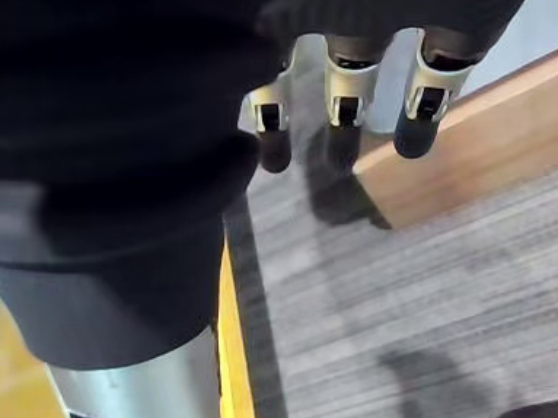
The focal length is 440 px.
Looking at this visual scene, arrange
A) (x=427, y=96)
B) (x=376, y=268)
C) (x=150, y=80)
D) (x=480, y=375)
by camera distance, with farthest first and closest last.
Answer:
(x=376, y=268), (x=480, y=375), (x=427, y=96), (x=150, y=80)

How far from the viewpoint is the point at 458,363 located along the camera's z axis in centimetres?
53.5

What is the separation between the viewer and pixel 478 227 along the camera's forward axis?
0.59 meters

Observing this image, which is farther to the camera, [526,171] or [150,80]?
[526,171]

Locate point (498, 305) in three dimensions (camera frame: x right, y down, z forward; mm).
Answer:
(270, 119, 539)

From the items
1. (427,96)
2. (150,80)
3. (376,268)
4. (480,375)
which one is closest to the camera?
(150,80)

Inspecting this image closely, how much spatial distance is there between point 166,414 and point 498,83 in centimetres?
48.2

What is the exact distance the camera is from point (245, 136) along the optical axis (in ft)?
0.23

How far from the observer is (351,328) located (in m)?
0.62

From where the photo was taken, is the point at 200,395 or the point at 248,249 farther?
the point at 248,249

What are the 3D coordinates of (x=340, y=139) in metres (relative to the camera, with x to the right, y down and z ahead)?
(0.023, -0.026, 0.173)

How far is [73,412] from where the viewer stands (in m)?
0.06

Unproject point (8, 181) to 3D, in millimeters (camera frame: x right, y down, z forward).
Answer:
(-30, -3, 50)

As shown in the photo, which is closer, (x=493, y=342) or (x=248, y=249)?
(x=493, y=342)

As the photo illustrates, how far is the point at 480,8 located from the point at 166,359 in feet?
0.25

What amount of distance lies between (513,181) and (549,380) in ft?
0.83

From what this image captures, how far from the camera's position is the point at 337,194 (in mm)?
713

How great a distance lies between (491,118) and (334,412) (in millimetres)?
411

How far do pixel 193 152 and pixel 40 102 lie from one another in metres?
0.02

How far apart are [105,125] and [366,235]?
62.9 cm

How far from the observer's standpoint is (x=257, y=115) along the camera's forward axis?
5.83 inches

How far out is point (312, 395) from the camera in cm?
60.4

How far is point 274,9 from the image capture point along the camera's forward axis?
2.74 inches
